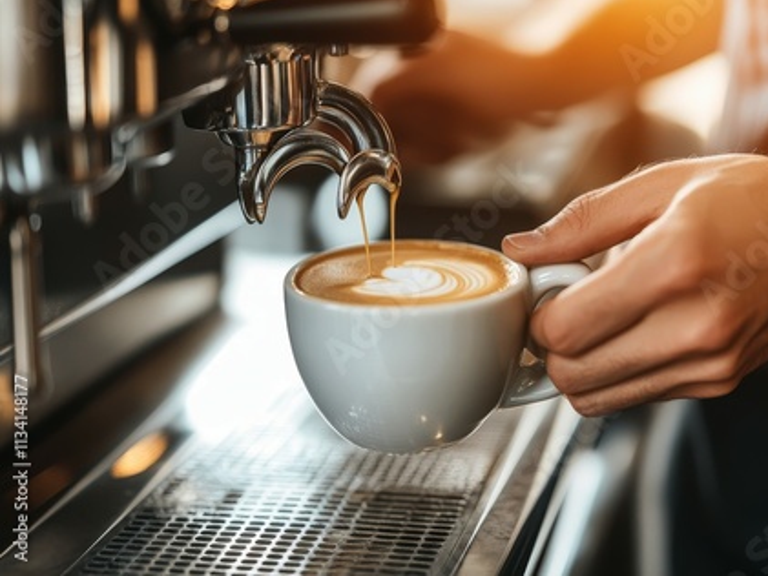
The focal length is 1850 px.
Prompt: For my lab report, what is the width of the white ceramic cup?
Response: 7.8 centimetres

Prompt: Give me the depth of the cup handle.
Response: 73.9 centimetres

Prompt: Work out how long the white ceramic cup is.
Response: 11.4 centimetres

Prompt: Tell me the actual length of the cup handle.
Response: 5.9 centimetres

